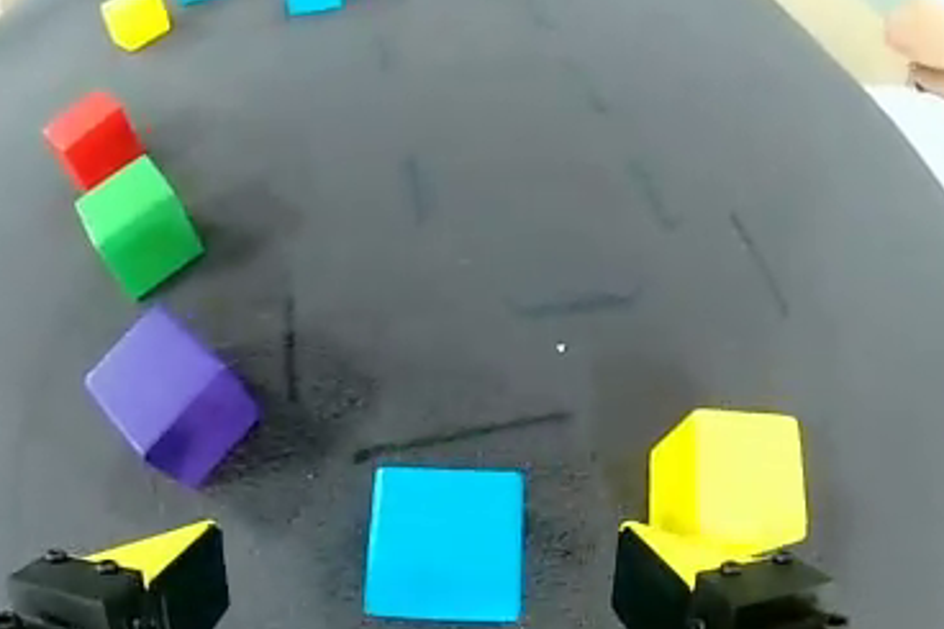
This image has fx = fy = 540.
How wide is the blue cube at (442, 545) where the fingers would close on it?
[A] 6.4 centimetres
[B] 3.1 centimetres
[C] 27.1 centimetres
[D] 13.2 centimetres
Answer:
B
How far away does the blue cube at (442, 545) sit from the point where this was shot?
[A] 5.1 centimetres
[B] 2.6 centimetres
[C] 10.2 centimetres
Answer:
C
